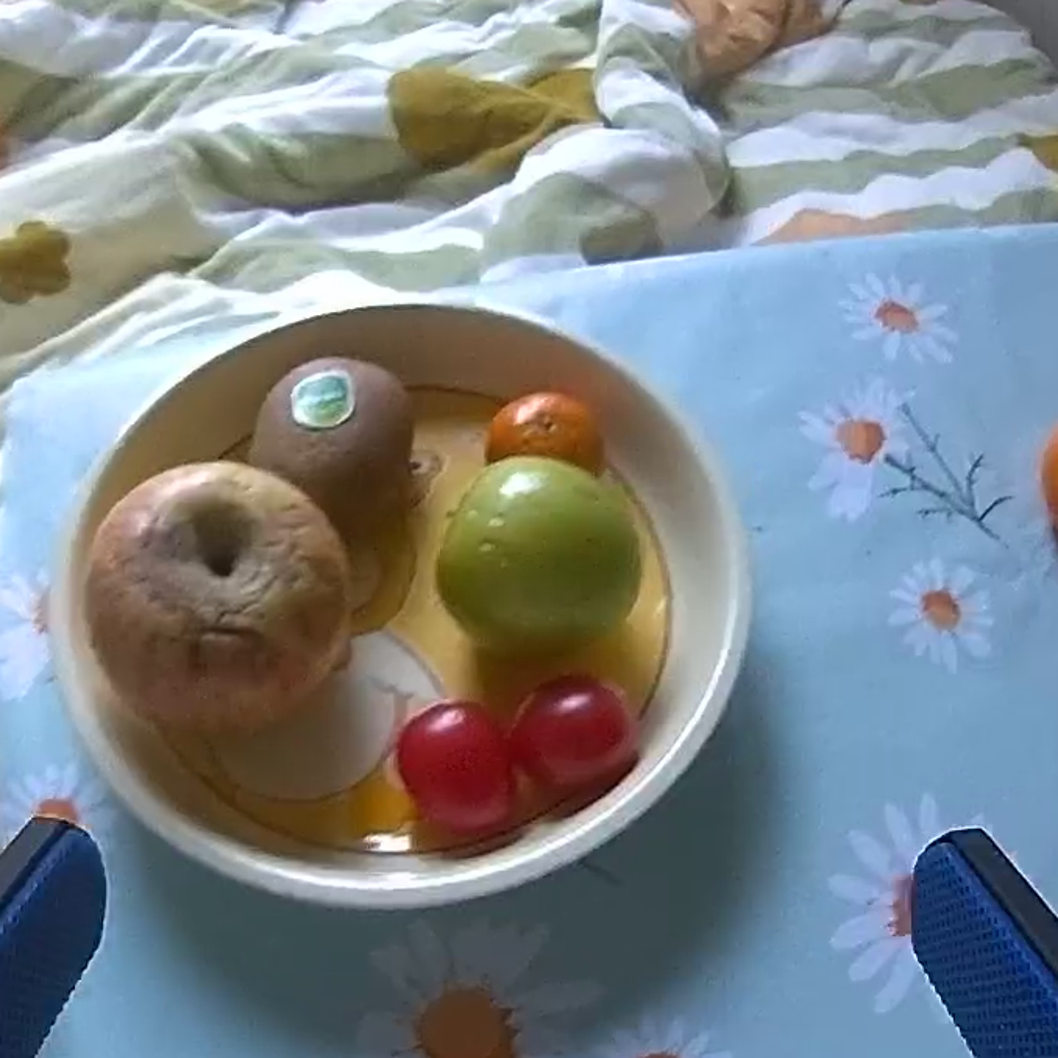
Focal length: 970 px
<question>When grasped by the same hand, would the bowl at (479, 358) stick out less far from the fingers than the green apple at (539, 548)?
a. yes b. no</question>
<answer>b</answer>
<question>Claim one: the green apple at (539, 548) is bigger than the bowl at (479, 358). Claim two: the bowl at (479, 358) is bigger than the green apple at (539, 548). Which claim is false, claim two or claim one?
a. claim two b. claim one</question>
<answer>b</answer>
